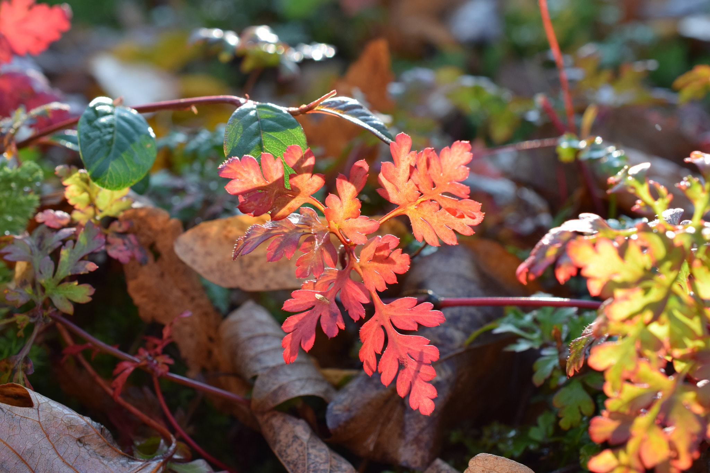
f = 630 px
> Checking: how far is the small green leaflet at x=115, y=144 from my camera right now?
119 millimeters
> What's the grasp width for the small green leaflet at x=115, y=144?
14 millimeters
> How wide must the gripper open to fit around the red lobed leaf at x=403, y=348?
16 millimeters
> narrower than 67 millimeters, the dried brown leaf at x=453, y=378? Reply YES or NO.
YES
> Which of these two is further from the camera: the dried brown leaf at x=453, y=378, the red lobed leaf at x=403, y=348?
the dried brown leaf
> gripper aperture needed for the reddish-brown twig at x=174, y=107?
2 millimeters
> What's the z-distance of the thin red stalk at x=512, y=301 from the camera?
130 millimeters
